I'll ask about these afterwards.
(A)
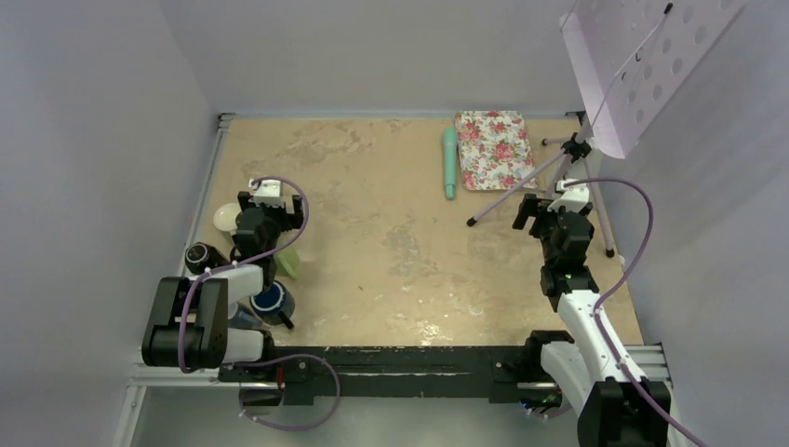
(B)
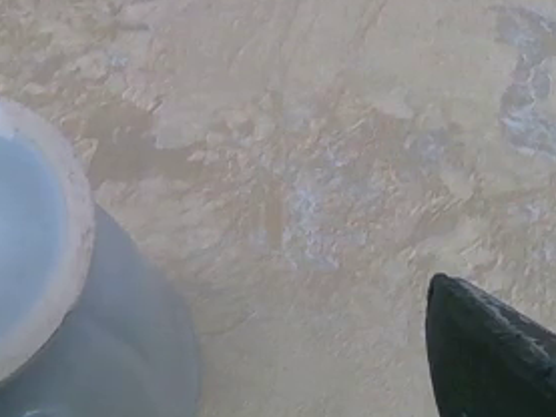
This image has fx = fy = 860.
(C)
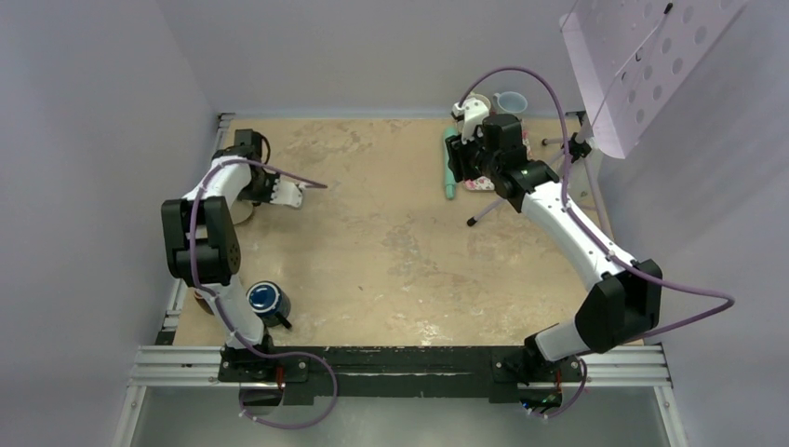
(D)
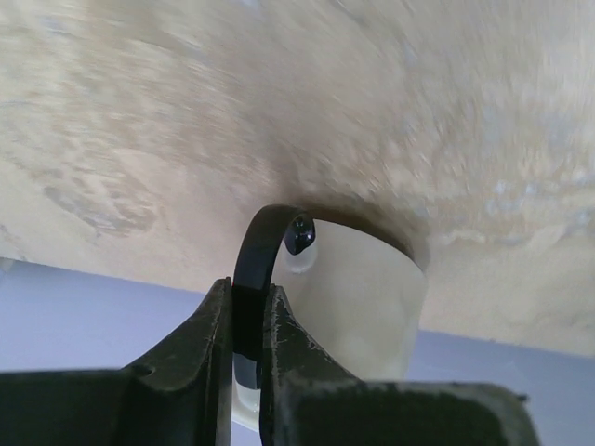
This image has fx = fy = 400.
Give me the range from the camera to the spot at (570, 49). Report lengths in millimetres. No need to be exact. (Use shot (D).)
110 mm
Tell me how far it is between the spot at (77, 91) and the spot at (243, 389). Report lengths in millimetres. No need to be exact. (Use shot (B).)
112 mm
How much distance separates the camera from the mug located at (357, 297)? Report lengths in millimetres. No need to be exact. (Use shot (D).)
152 mm
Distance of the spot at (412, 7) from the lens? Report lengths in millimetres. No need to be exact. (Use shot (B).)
293 mm
